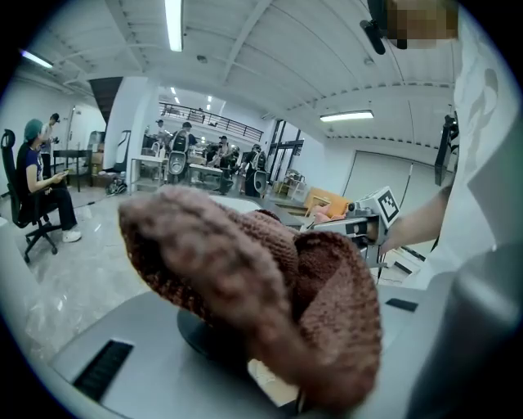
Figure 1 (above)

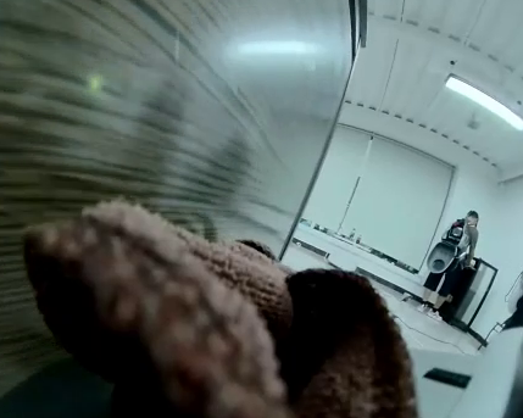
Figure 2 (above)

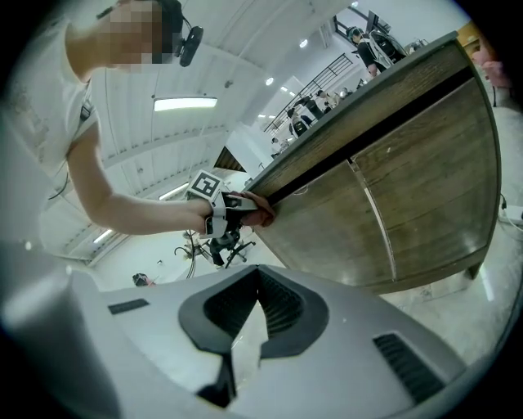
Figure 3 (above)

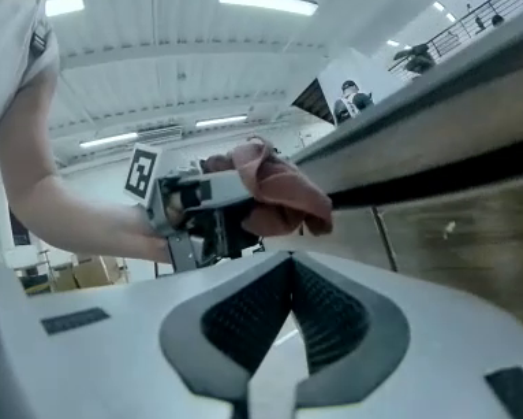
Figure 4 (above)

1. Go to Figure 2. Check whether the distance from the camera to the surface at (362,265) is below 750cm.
yep
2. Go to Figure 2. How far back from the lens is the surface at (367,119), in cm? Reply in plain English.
The surface at (367,119) is at a depth of 328cm.
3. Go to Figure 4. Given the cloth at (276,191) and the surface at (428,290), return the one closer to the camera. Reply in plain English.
Between the cloth at (276,191) and the surface at (428,290), the lens is nearest to the surface at (428,290).
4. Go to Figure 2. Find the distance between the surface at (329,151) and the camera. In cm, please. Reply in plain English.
The camera is separated from the surface at (329,151) by 362cm.
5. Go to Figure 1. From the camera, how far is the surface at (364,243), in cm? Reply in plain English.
The surface at (364,243) sits 22cm from the camera.
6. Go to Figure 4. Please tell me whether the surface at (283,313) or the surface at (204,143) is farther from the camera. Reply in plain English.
From the camera's viewpoint, the farther of the surface at (283,313) and the surface at (204,143) is the surface at (204,143).
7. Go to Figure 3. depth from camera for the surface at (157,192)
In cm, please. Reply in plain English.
From where the picture was taken, the surface at (157,192) is about 328cm away.
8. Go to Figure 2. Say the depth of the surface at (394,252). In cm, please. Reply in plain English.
From where the picture was taken, the surface at (394,252) is about 298cm away.
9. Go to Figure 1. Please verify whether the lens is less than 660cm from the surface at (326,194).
yep
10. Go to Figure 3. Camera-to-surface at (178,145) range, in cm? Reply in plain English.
The depth at the surface at (178,145) is 265cm.
